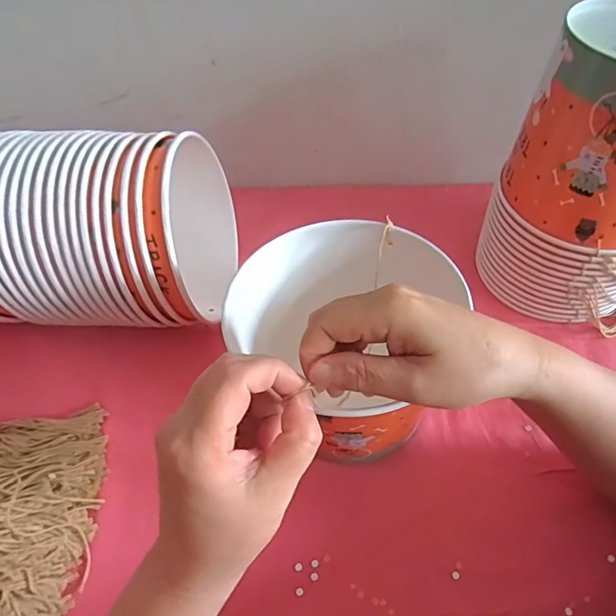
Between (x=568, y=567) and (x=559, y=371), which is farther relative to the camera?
(x=568, y=567)

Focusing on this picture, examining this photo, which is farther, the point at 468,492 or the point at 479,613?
the point at 468,492

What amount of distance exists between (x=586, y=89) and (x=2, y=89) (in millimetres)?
578

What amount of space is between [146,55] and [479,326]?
0.47 metres

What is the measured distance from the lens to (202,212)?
49.1cm

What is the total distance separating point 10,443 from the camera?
395 mm

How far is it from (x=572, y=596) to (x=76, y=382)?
0.46 metres

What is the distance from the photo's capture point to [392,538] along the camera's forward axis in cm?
32.5

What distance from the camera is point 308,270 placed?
1.154 feet

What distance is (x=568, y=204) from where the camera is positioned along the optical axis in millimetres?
346

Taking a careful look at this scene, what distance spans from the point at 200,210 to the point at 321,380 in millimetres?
315

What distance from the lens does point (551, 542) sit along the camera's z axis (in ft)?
1.02

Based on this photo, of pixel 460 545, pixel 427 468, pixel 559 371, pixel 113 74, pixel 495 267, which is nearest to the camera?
pixel 559 371

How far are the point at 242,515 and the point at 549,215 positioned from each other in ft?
1.08

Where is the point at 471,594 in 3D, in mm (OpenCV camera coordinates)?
(119, 209, 296)

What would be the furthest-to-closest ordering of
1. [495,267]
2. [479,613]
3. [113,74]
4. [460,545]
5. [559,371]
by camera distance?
[113,74] → [495,267] → [460,545] → [479,613] → [559,371]

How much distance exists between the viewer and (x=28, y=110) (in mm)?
557

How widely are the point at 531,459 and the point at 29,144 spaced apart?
18.64 inches

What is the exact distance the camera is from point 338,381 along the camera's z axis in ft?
0.74

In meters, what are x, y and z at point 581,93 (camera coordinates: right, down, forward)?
(0.194, -0.150, 0.307)

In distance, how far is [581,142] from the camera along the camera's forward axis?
0.32 m

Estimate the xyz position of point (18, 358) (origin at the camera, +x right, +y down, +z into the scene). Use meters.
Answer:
(-0.270, 0.053, 0.477)
